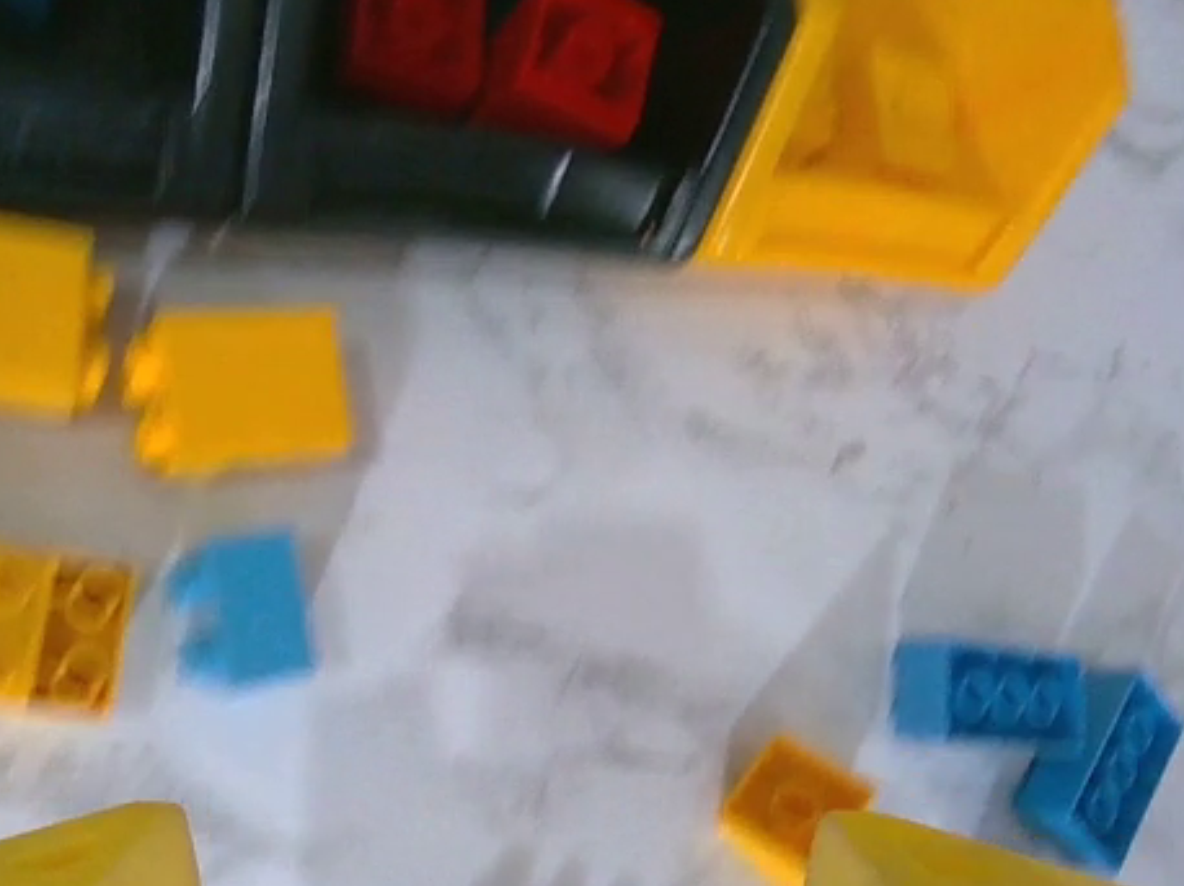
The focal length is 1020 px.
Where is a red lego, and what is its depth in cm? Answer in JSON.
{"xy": [575, 52], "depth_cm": 24.7}
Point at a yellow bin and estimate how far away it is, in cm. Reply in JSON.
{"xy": [952, 73], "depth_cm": 31.7}
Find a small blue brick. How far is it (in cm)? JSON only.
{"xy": [1084, 794], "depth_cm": 32.8}
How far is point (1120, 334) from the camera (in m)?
0.40
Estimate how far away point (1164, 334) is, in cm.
40.9
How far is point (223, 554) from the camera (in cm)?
20.7
